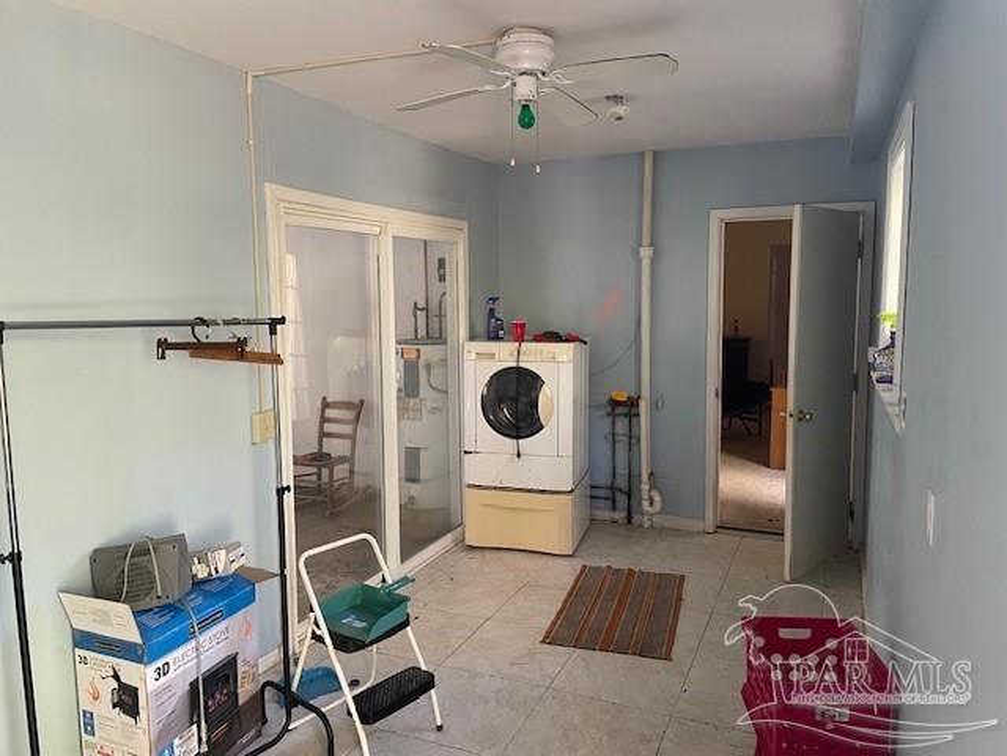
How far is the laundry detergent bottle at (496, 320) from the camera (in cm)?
498.0
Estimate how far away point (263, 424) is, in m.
3.121
